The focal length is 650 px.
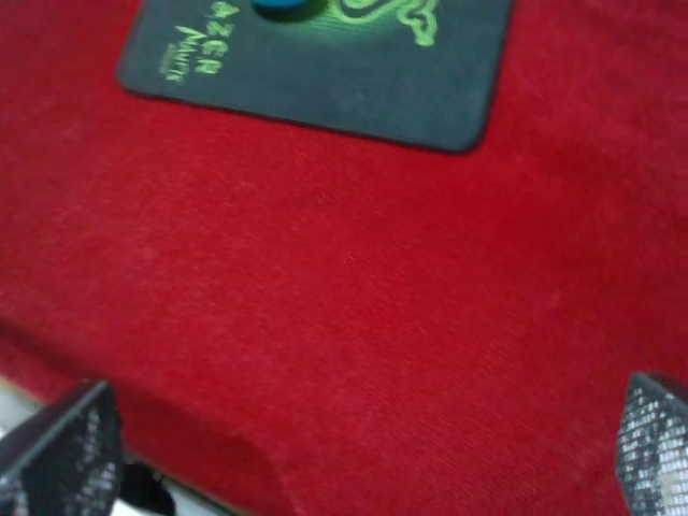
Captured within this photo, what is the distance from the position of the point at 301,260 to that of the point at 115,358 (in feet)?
0.379

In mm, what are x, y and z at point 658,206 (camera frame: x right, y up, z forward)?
(169, 28, 359)

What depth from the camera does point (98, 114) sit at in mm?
413

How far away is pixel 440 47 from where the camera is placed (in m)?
0.396

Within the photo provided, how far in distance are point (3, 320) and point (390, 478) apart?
235 millimetres

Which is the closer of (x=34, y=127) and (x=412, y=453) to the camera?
(x=412, y=453)

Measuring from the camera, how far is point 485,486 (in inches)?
12.84

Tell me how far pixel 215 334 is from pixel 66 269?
10.0cm

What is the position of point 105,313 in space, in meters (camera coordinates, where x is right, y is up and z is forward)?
(-0.136, -0.031, 0.373)

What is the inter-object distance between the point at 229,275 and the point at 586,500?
0.716ft

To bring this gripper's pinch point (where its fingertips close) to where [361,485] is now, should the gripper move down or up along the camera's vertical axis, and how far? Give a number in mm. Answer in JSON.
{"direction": "down", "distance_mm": 84}

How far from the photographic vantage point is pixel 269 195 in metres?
0.385

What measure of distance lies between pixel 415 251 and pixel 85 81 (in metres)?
0.238

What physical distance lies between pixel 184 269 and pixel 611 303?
0.769 feet

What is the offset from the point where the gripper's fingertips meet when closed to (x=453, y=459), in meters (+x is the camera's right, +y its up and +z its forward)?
(0.051, -0.071, 0.211)

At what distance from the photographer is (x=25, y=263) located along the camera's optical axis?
0.388 meters

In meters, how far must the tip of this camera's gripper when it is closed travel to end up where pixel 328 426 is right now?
0.229

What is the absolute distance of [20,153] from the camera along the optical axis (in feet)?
1.350

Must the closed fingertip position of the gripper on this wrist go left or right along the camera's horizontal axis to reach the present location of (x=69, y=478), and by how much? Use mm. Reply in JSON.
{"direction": "left", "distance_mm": 46}

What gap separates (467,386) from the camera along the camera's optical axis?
0.341 m

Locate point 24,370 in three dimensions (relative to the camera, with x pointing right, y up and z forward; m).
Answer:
(-0.178, -0.062, 0.367)

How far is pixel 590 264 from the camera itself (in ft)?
1.159

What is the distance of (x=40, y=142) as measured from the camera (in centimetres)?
41.2
